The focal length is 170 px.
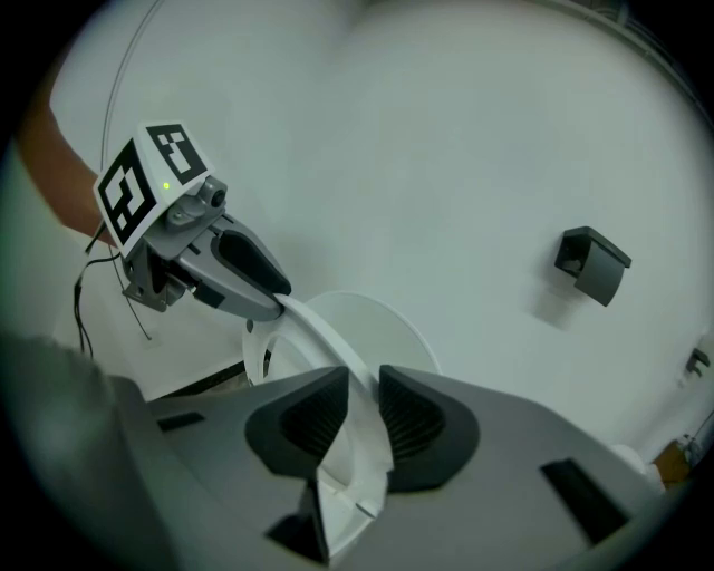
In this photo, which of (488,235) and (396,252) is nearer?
(488,235)

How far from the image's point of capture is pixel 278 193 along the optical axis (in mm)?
665

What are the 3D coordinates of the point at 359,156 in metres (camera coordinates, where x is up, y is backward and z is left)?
(0.435, -0.486, 0.010)

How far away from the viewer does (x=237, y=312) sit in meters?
0.112

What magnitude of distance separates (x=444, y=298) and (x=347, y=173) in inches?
20.47

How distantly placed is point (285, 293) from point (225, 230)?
0.091 meters

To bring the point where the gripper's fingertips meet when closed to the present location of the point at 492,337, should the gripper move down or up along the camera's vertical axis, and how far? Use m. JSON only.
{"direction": "down", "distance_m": 0.096}

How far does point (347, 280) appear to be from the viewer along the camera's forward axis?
0.595m

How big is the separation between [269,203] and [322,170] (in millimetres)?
288

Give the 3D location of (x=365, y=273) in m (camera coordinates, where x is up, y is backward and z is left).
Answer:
(0.037, -0.556, -0.009)

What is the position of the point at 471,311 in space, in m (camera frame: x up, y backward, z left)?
(-0.075, -0.416, -0.302)

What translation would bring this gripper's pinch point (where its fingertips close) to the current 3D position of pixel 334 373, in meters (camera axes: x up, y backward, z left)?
(-0.002, 0.010, 0.011)

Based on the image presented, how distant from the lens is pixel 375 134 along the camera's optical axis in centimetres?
44.5

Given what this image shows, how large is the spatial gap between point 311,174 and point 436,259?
58.0cm

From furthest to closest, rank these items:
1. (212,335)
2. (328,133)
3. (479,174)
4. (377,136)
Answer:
(212,335)
(328,133)
(377,136)
(479,174)

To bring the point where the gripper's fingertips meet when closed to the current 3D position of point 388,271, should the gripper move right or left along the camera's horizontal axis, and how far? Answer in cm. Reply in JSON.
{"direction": "right", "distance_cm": 8.8}

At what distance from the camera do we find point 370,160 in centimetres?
47.2

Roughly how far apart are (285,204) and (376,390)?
0.825 metres

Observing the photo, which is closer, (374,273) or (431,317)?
(431,317)

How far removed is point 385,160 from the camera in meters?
0.452

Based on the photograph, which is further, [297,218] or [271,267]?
[297,218]

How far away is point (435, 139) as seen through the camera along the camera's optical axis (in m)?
0.369

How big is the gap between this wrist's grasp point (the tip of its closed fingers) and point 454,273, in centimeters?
41.8

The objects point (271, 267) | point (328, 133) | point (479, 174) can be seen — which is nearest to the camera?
point (271, 267)

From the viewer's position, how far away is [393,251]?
49.8 cm

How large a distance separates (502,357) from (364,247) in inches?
21.61

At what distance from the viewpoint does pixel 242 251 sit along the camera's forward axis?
0.153m
